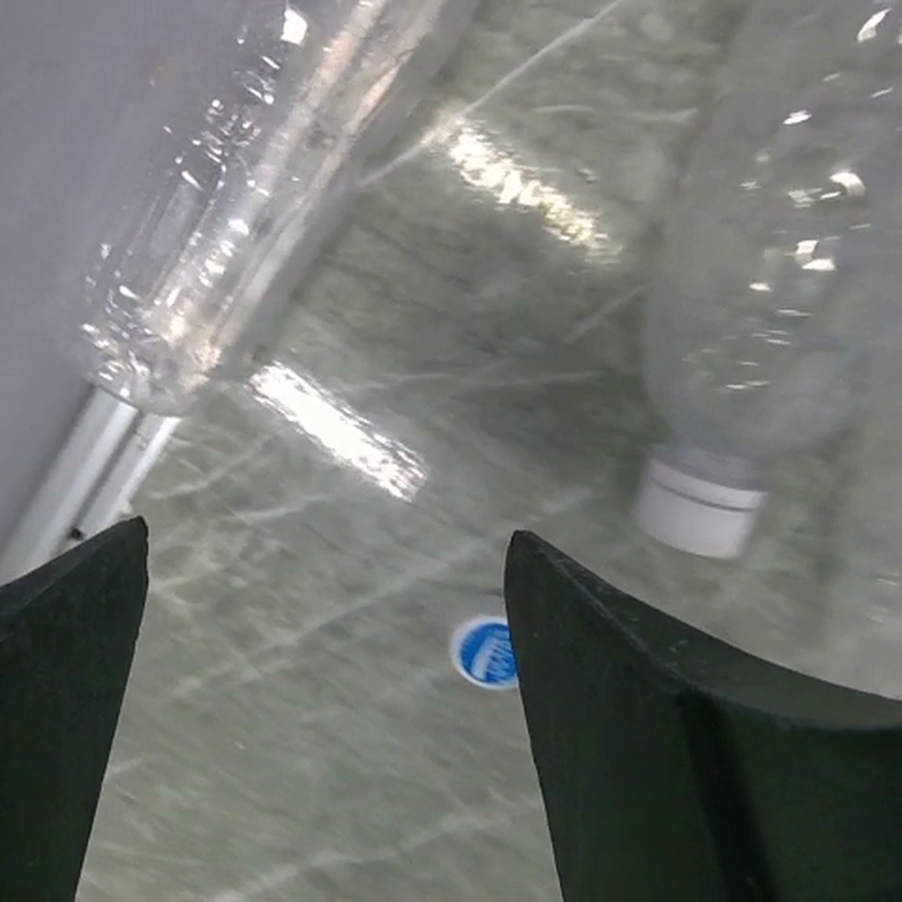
1. What's the along-axis gap between the gripper tips and the bottle cap at x=694, y=515?
~37 mm
2. Is the bottle cap at x=694, y=515 right of the gripper or left of it?
right
